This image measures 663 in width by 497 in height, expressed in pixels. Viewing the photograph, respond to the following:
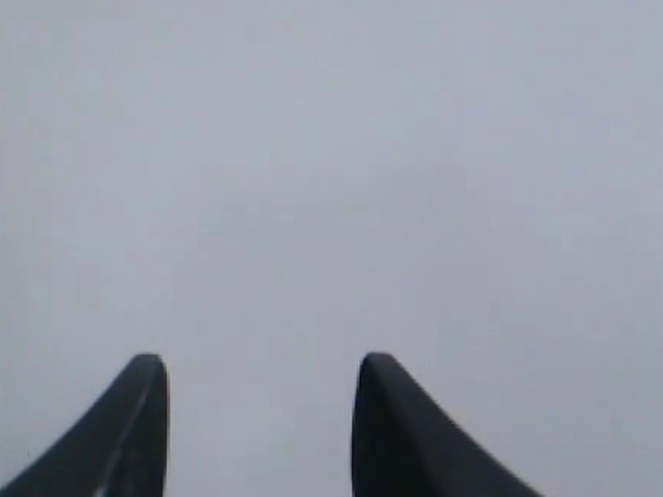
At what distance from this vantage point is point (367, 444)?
0.355 feet

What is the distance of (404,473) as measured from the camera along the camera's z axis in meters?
0.09

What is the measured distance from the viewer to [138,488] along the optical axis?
0.304 feet

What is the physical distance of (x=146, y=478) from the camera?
98 millimetres

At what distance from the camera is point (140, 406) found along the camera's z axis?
0.320ft

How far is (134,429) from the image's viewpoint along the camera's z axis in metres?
0.09

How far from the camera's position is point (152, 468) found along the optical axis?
0.338 feet

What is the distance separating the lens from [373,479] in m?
0.10
